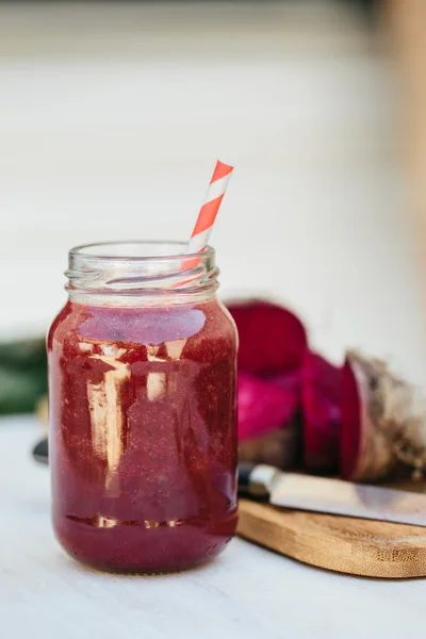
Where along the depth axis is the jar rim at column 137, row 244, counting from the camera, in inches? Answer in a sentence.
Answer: From the lens, the jar rim at column 137, row 244 is about 27.5 in away.
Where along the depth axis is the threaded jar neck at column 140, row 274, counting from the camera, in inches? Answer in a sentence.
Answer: From the lens, the threaded jar neck at column 140, row 274 is about 25.6 in away.
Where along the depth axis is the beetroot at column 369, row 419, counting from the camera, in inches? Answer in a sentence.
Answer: From the lens, the beetroot at column 369, row 419 is about 29.5 in away.
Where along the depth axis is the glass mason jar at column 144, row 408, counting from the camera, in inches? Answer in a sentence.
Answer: From the lens, the glass mason jar at column 144, row 408 is about 25.4 in away.
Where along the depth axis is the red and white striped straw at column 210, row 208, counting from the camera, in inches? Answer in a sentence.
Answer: From the lens, the red and white striped straw at column 210, row 208 is about 25.9 in away.
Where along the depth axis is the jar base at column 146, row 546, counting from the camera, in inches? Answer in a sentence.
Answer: From the lens, the jar base at column 146, row 546 is about 25.6 in away.
